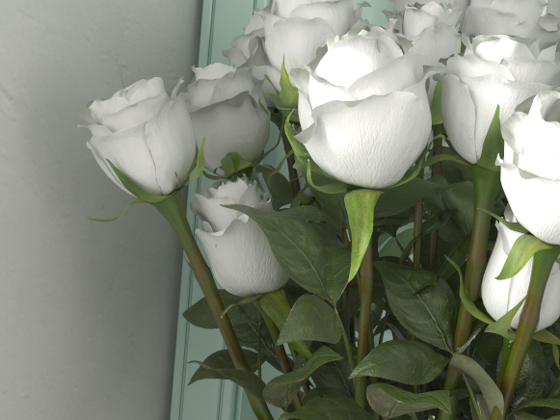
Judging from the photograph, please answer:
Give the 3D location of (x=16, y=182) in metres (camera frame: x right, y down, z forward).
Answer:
(-0.15, -0.02, 0.47)

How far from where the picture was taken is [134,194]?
0.43m

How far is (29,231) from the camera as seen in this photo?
1.59 feet

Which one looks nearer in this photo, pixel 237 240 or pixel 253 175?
pixel 237 240

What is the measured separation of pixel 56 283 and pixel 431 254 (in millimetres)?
227

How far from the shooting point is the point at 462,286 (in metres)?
0.41

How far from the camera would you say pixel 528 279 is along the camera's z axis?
382 mm

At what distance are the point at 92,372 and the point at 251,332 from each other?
113 mm

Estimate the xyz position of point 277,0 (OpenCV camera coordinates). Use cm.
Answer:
(0, -11, 43)

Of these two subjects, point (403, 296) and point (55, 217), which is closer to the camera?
point (403, 296)

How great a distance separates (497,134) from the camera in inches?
14.8

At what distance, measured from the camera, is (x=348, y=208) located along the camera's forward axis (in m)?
0.38

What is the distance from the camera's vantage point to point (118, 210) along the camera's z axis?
0.58m

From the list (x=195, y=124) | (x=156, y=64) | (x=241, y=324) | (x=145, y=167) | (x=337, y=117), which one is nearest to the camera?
(x=337, y=117)

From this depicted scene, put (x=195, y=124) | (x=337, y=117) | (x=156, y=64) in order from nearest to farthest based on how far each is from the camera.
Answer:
(x=337, y=117) < (x=195, y=124) < (x=156, y=64)

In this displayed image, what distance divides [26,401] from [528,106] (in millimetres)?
329

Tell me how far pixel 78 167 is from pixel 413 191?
0.70ft

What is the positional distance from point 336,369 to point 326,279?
8cm

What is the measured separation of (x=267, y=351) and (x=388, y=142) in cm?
22

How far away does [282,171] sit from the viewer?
2.32ft

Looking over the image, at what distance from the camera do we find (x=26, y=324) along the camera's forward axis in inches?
19.3

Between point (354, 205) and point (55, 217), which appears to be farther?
point (55, 217)

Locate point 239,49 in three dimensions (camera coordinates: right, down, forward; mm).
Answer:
(-28, -108, 580)
